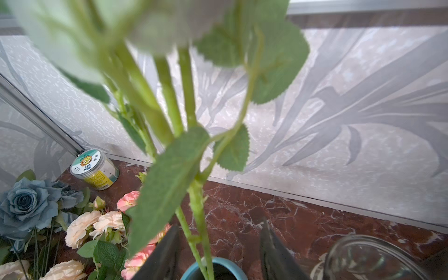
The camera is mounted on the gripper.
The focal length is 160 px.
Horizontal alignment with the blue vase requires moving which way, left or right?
left

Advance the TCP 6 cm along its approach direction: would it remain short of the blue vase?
no

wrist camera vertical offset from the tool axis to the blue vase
9.1 cm down

